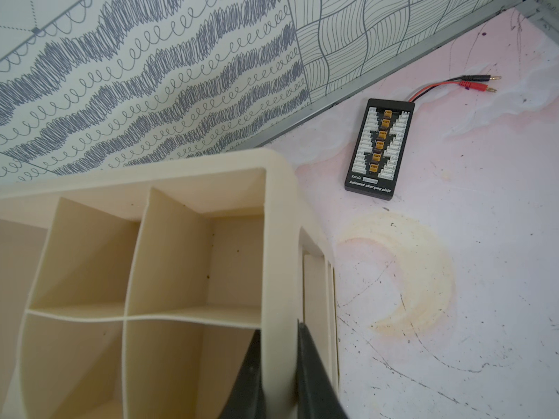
Does the spot at 520,148 lie beyond 70 centimeters of the camera? Answer yes or no.
no
Does the spot at 37,192 lie beyond 30 centimeters of the camera? Answer yes or no.
no
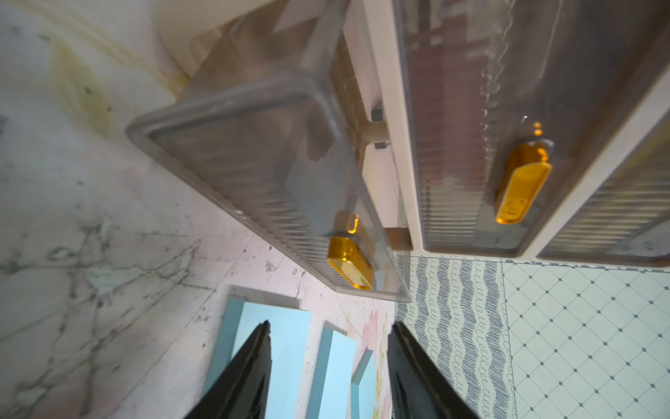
Does the spot at 95,339 lie beyond 12 centimeters of the camera? Answer yes or no.
no
Does the spot at 248,321 lie beyond 30 centimeters of the camera? Answer yes or no.
no
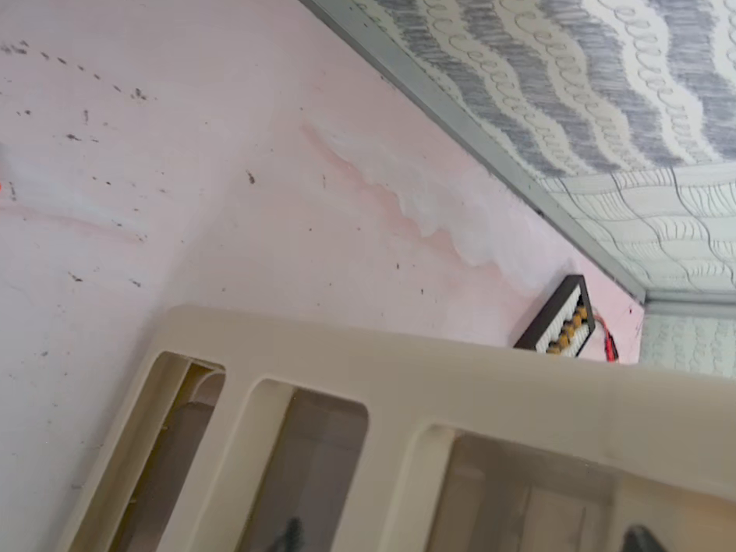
Does the spot at 694,83 lie beyond 20 centimeters of the camera? Answer yes or no.
yes
Does the spot at 415,305 lie beyond 77 centimeters of the camera? Answer yes or no.
no
